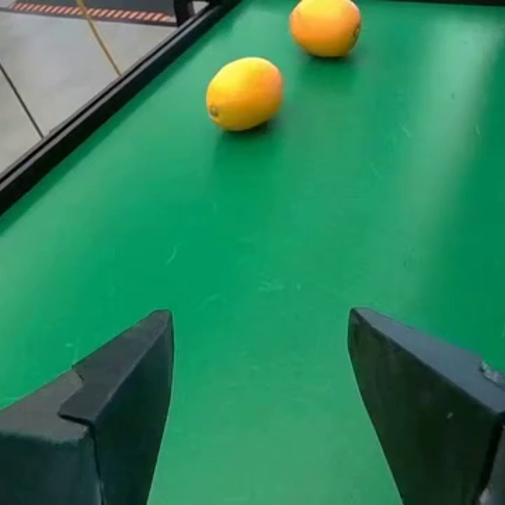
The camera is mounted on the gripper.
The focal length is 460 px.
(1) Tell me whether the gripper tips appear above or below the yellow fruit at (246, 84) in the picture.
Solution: below
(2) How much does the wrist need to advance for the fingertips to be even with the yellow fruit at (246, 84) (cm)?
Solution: 31.0
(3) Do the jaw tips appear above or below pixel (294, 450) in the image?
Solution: above
